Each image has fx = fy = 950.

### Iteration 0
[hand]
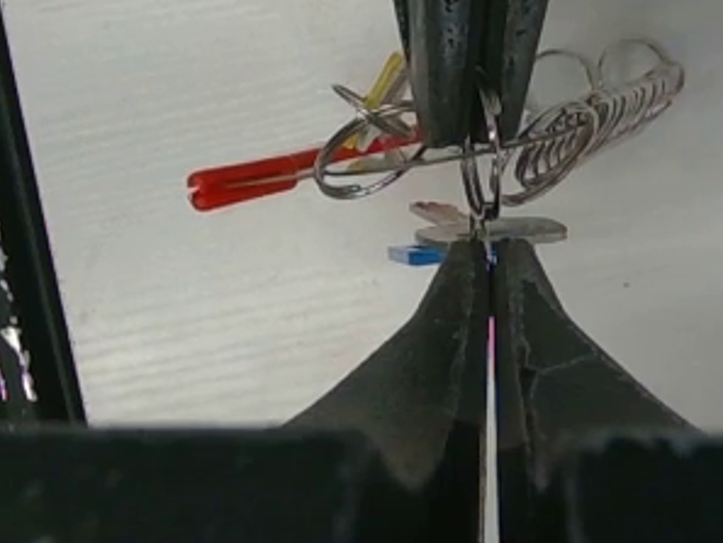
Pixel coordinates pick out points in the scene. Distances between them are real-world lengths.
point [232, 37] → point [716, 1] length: 6 inches
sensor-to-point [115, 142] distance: 12 inches
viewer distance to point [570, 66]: 11 inches
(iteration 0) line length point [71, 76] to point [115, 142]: 1 inch

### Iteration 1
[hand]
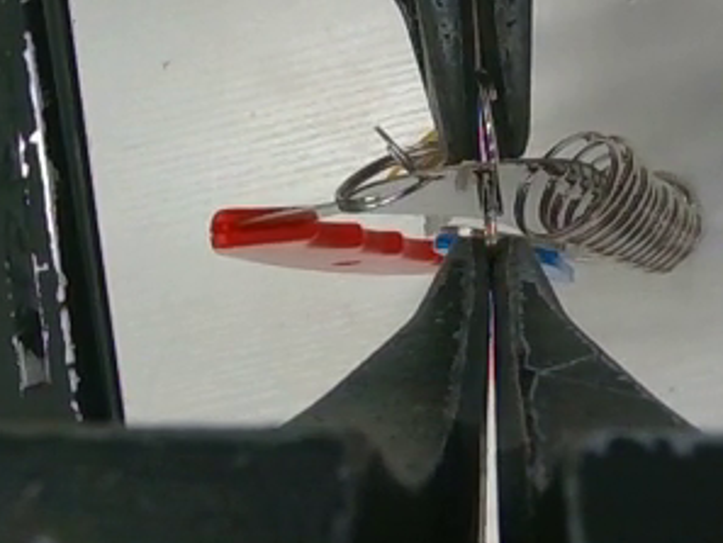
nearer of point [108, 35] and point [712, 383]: Point [712, 383]
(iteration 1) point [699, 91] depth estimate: 11 inches

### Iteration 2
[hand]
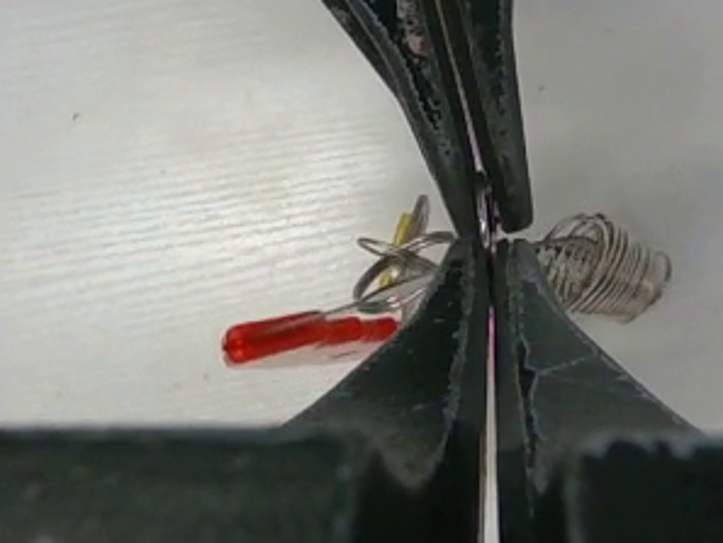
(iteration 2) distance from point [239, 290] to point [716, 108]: 7 inches
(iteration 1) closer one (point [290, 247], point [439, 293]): Point [439, 293]
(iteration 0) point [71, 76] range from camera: 12 inches
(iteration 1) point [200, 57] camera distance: 13 inches
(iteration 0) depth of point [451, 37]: 5 inches
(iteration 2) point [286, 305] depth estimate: 12 inches
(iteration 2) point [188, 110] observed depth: 13 inches
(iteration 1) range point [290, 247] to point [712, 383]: 6 inches
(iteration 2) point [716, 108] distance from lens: 12 inches
